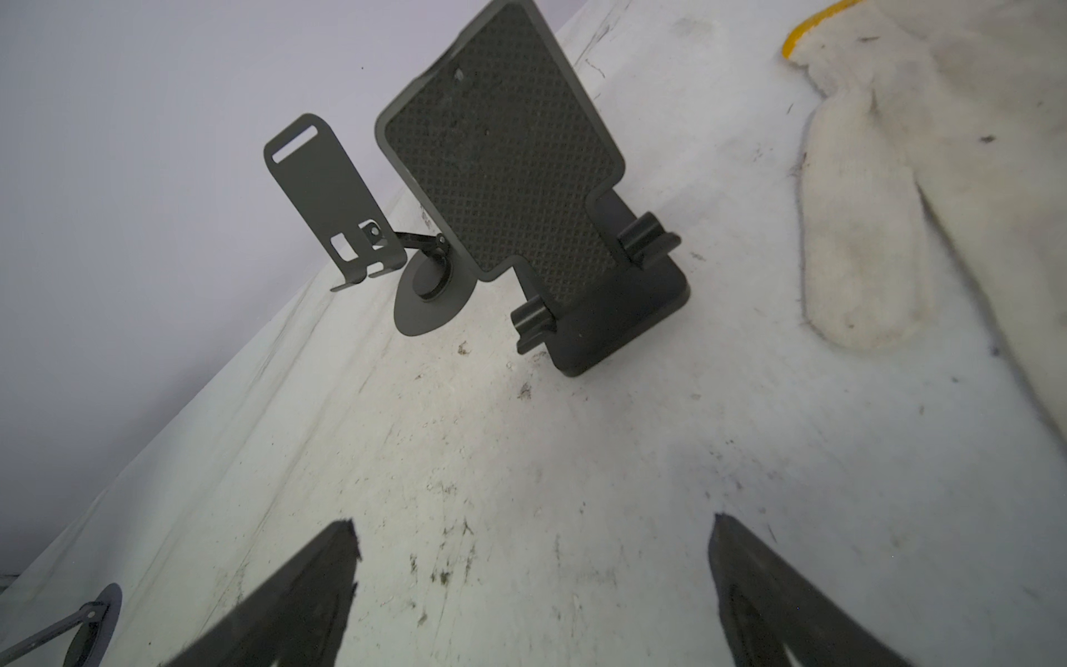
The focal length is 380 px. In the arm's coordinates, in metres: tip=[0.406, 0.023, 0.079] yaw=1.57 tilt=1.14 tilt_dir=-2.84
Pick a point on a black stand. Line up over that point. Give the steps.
Black stand: pixel (508, 190)
Where the gripper would land: (617, 552)
Gap right in the picture: about 0.005 m, after correcting for the viewing angle (in raw pixels, the point is left of the landing spot)
Gap up in the picture: about 0.104 m
Picture right, in the arm's axes = (cos(yaw), sin(yaw)) = (cos(1.57), sin(1.57)) = (0.001, 1.000)
Picture up, in the arm's axes = (-sin(yaw), cos(yaw)) = (-1.000, 0.001)
Move = gap right * picture right + gap up * picture up = 0.005 * (0.001, 1.000) + 0.104 * (-1.000, 0.001) = (-0.104, 0.005) m
Goal = tip + move = (0.406, 0.023) + (-0.104, 0.005) = (0.302, 0.028) m
Length of the move = sqrt((-0.104)^2 + 0.005^2) = 0.104 m
Lined up already (within 0.02 m)? 0.104 >= 0.02, so no
